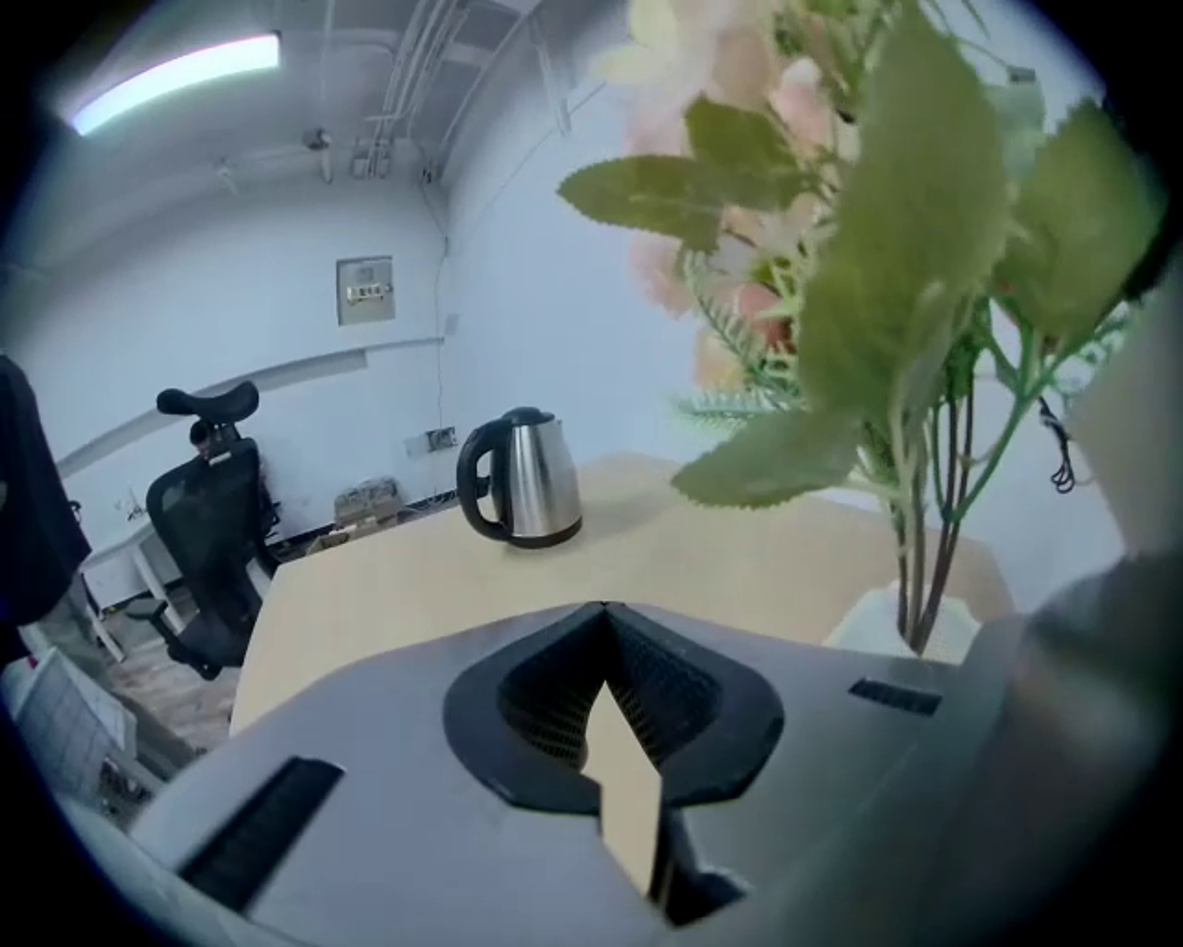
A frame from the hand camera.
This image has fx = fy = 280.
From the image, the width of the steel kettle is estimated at 183 mm.
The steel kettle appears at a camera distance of 422 mm.
